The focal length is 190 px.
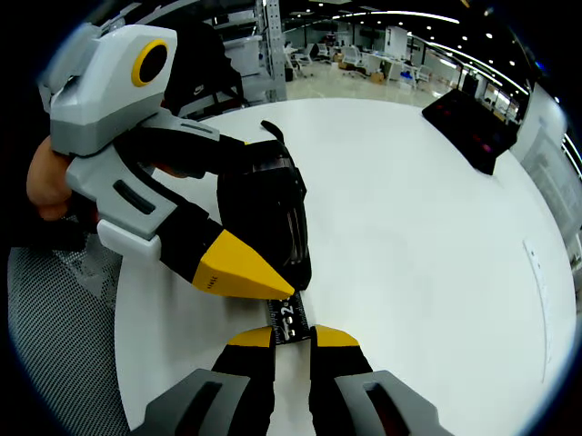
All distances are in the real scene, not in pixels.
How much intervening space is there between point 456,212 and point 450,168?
0.099 metres

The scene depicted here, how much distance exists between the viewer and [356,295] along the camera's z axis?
13.9 centimetres

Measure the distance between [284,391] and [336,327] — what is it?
0.206ft

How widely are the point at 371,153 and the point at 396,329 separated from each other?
8.57 inches

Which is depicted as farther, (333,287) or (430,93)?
(430,93)

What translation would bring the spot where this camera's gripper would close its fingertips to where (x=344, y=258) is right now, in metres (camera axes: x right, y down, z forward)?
(0.039, -0.039, 0.031)

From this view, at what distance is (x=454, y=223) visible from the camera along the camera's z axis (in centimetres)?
16.5

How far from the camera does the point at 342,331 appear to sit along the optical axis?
93 mm

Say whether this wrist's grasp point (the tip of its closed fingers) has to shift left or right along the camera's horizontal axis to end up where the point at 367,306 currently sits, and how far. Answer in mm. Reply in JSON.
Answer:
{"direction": "right", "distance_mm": 53}

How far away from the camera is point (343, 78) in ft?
9.281

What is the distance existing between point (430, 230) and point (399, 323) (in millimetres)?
104

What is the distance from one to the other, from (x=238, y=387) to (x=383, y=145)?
1.017 feet

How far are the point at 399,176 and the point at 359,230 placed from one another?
0.105m

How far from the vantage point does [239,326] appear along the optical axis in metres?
0.131

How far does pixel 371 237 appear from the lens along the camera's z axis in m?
0.165

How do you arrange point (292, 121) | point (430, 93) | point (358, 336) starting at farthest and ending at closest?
1. point (430, 93)
2. point (292, 121)
3. point (358, 336)

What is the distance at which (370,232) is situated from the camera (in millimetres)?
168

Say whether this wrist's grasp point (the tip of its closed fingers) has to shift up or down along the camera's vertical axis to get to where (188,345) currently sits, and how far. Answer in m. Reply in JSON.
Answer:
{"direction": "down", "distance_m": 0.032}

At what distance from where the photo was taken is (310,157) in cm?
23.4

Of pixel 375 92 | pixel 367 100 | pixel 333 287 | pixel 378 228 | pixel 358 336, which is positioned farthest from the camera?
pixel 375 92

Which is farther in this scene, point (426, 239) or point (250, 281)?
point (426, 239)

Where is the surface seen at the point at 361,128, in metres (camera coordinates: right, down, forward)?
(0.115, -0.173, 0.278)

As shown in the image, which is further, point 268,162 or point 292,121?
point 292,121

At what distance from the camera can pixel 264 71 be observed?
84.3 centimetres

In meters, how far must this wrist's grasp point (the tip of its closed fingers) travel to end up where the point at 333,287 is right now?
0.038

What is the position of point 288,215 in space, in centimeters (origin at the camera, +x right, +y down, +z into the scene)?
(-0.2, -0.8, 10.3)

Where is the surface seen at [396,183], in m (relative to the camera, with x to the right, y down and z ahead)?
(0.124, -0.058, 0.202)
